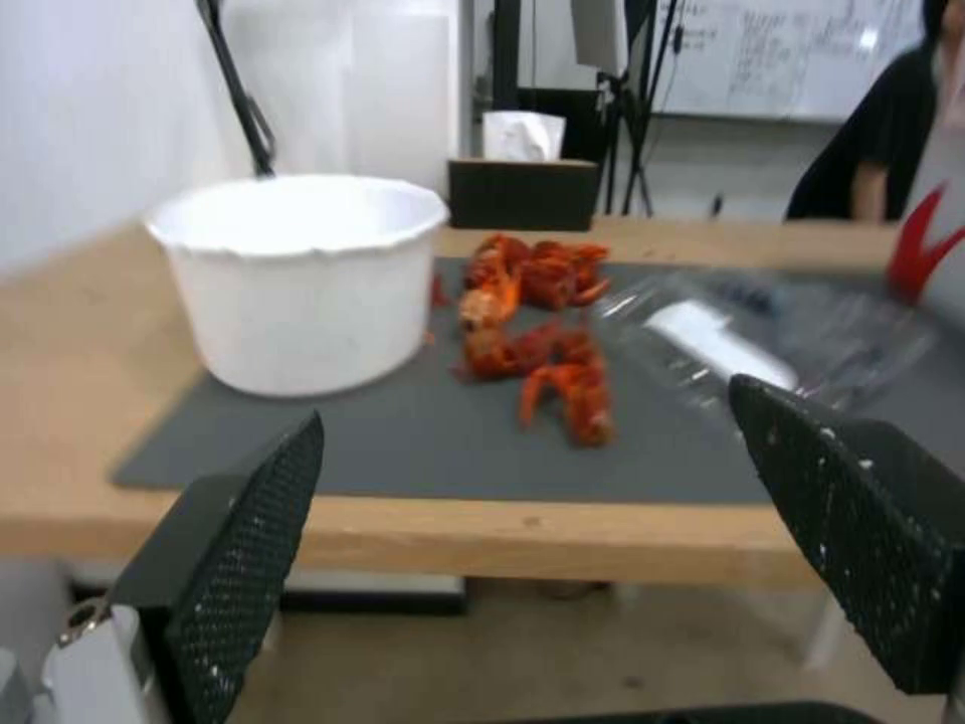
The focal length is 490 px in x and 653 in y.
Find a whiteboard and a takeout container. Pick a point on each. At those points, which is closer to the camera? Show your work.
Whiteboard: pixel (759, 58), depth ≈ 251.3 cm
Takeout container: pixel (303, 273), depth ≈ 31.9 cm
Comparison: 31.9 < 251.3
Answer: takeout container
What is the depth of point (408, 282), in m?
0.376
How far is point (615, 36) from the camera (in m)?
1.249
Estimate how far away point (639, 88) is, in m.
2.005
